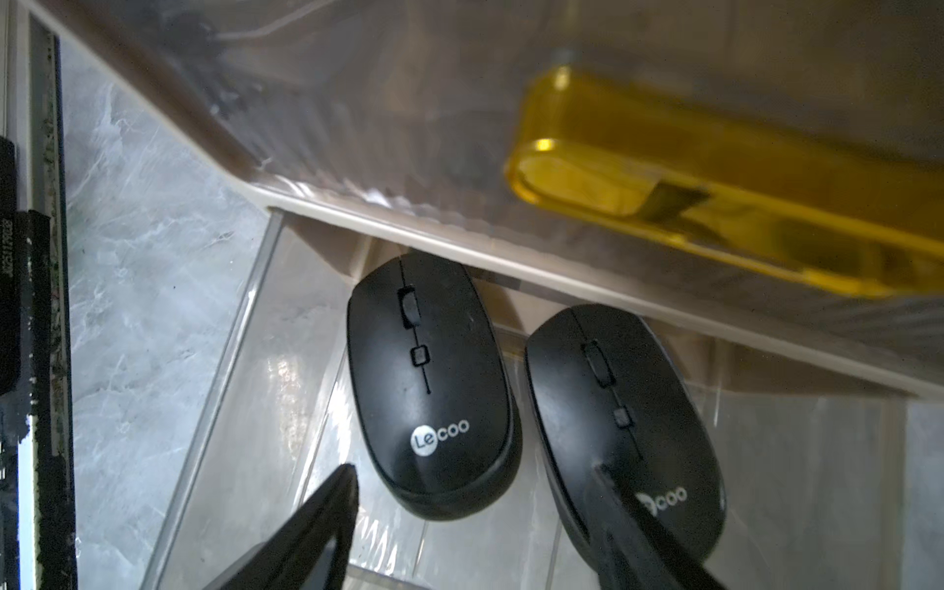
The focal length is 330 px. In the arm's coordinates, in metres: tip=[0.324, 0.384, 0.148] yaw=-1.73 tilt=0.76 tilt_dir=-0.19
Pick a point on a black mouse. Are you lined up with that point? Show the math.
Black mouse: pixel (440, 425)
Spot straight below the gripper: (470, 471)
Error right in the picture ~ -0.010 m
Error up in the picture ~ 0.014 m
Picture right, in the arm's axes = (cos(yaw), sin(yaw)) = (cos(-1.73), sin(-1.73)) = (-0.159, -0.987)
Picture up, in the arm's axes = (-sin(yaw), cos(yaw)) = (0.987, -0.159)
Move = error right * picture right + error up * picture up = -0.010 * (-0.159, -0.987) + 0.014 * (0.987, -0.159) = (0.015, 0.008) m
New position = tip + move = (0.324, 0.384) + (0.015, 0.008) = (0.339, 0.392) m
Distance to move = sqrt(0.015**2 + 0.008**2) = 0.017 m
Lined up (within 0.02 m)? 0.017 < 0.02, so yes
